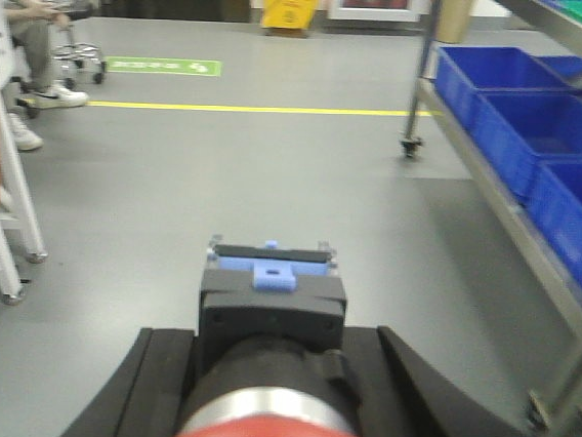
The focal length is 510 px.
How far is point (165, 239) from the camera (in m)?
1.89
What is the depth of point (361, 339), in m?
0.12
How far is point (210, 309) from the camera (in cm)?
10.3
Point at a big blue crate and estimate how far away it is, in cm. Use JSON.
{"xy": [505, 66], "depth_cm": 211.0}
